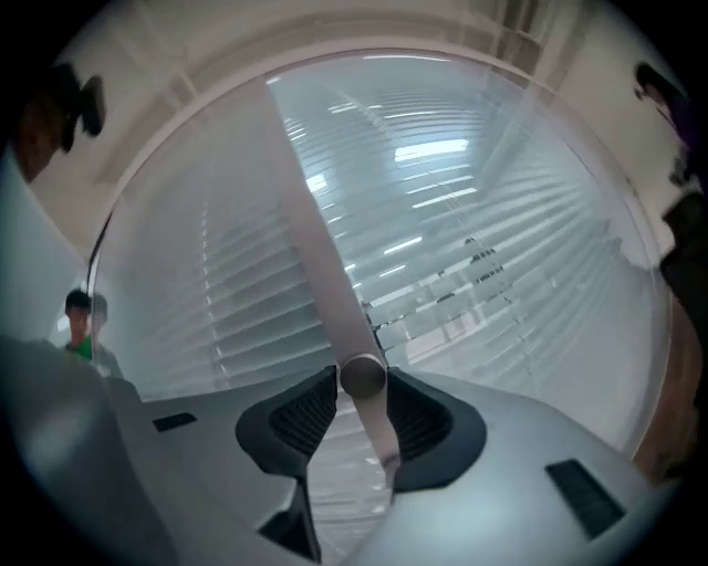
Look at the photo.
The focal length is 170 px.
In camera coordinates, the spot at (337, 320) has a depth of 13.4 cm.
